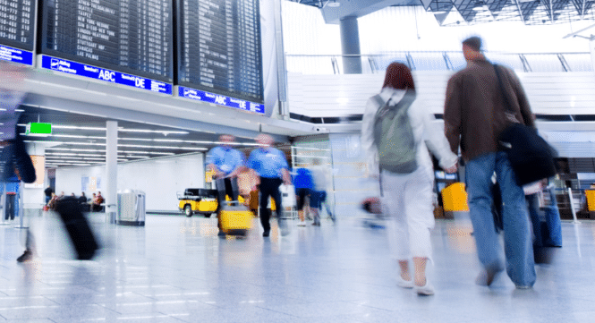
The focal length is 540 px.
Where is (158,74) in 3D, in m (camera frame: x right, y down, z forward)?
(-2.81, -1.78, 11.34)

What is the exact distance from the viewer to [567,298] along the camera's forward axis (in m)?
2.81

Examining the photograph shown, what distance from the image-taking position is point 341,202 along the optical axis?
71.9 feet

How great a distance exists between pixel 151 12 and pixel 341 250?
289 inches

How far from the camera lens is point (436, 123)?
3.28m

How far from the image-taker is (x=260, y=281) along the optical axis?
388 cm

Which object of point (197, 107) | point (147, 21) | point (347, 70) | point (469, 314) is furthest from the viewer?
point (347, 70)

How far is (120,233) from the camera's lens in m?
11.2

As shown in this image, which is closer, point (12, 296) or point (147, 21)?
point (12, 296)

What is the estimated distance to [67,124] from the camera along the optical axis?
1740 centimetres

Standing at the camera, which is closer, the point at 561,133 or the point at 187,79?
the point at 187,79

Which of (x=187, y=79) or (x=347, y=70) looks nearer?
(x=187, y=79)

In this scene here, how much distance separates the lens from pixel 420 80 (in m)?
23.7

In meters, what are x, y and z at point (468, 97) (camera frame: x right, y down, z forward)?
(1.13, -0.42, 3.43)

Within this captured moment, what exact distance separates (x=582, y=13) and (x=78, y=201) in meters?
27.3

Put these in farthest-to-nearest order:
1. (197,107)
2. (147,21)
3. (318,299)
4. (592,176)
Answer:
(592,176)
(197,107)
(147,21)
(318,299)

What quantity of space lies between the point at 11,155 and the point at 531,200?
478 centimetres

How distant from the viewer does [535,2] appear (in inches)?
993

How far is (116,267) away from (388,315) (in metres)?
3.17

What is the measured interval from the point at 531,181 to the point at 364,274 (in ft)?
5.33

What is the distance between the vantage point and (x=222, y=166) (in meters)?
9.31

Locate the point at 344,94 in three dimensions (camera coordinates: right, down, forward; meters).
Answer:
(2.05, -2.86, 22.69)

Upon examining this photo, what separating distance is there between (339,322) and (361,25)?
28208 millimetres
